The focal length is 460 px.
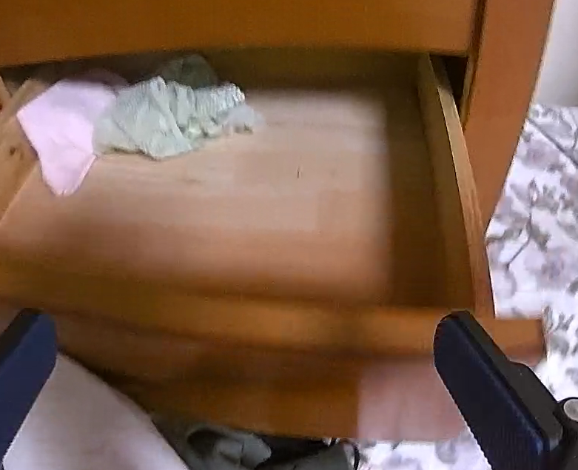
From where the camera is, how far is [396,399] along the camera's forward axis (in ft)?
0.63

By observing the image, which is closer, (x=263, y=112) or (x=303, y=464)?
(x=303, y=464)

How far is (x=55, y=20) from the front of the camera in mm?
270

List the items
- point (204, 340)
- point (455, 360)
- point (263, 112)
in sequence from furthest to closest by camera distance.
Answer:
1. point (263, 112)
2. point (204, 340)
3. point (455, 360)

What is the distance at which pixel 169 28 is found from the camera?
0.27 m

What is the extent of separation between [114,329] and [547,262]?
47.3cm

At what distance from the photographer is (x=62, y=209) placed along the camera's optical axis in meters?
0.34

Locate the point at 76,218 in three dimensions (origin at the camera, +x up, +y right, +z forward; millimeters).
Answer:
(10, -166, 329)

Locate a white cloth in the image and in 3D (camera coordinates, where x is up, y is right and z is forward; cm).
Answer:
(100, 464), at (-11.9, -9.0, 19.4)

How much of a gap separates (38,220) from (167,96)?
148mm

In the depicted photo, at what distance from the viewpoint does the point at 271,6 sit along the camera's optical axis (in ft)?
0.83

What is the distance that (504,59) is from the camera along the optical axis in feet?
0.81

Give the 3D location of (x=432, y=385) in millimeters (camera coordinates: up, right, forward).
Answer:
(-63, 60, 175)

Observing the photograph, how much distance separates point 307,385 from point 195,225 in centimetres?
17.0

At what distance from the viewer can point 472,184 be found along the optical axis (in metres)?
0.24

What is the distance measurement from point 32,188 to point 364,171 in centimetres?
28.2

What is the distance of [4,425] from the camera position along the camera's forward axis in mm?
78

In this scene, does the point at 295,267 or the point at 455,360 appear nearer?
the point at 455,360

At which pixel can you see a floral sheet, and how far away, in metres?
[565,270], 0.457 metres
